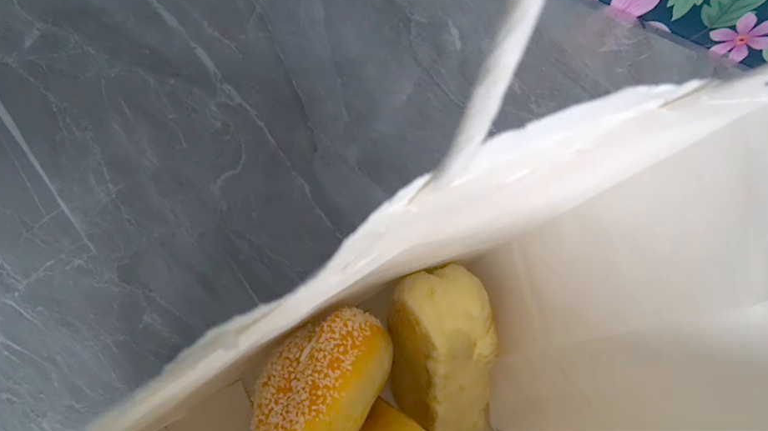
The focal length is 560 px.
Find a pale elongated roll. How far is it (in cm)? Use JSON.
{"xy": [442, 328], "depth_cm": 28.0}
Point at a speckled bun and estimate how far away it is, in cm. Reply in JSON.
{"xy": [325, 373], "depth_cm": 24.8}
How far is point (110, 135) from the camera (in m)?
0.35
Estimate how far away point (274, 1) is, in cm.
41.2
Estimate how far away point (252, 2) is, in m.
0.41
